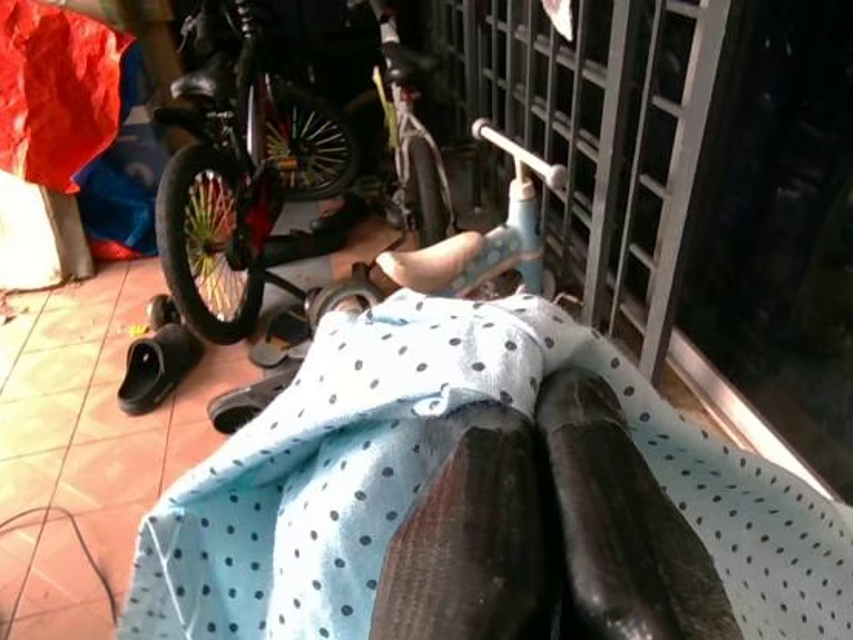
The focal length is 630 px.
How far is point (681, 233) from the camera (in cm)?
101.6
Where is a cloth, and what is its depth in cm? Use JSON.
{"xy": [261, 551], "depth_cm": 13.1}
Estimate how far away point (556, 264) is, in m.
1.421
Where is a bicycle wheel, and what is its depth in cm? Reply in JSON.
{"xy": [216, 296], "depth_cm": 139.9}
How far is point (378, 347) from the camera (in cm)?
11.1
